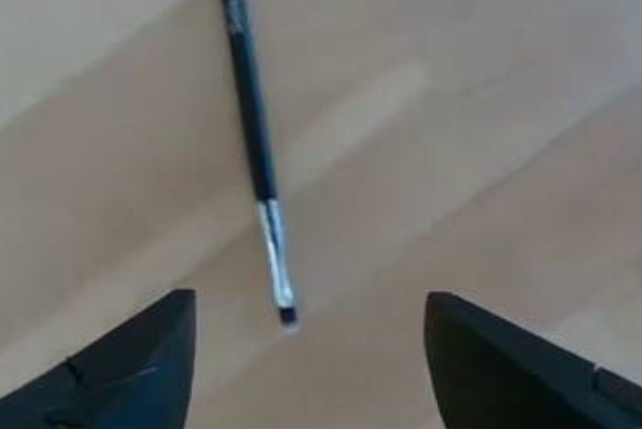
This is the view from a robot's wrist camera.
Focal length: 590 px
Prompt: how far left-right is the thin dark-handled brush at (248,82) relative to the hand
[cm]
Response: Left 1.2 cm.

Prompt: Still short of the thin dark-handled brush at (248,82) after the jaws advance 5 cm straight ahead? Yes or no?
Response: Yes.

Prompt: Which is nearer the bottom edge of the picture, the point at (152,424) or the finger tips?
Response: The point at (152,424).

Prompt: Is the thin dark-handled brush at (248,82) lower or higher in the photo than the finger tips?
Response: Higher.

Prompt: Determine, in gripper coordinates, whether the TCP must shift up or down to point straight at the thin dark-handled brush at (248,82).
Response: Up.

